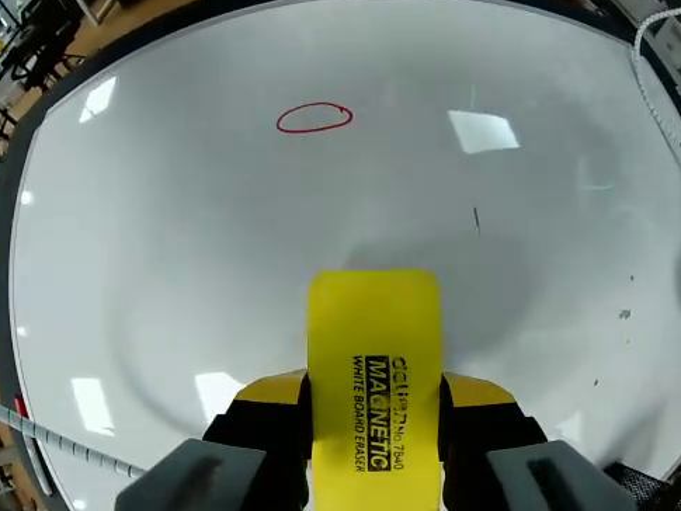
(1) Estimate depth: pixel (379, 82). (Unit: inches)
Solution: Around 6.8 inches.
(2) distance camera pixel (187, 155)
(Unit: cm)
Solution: I'd estimate 16.9 centimetres.
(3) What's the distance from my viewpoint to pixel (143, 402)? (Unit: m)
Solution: Approximately 0.142 metres.
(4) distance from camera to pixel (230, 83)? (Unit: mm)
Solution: 178 millimetres from the camera.
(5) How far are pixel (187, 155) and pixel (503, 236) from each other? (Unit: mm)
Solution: Looks like 204 millimetres.
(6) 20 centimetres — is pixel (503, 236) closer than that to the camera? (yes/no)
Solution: Yes.
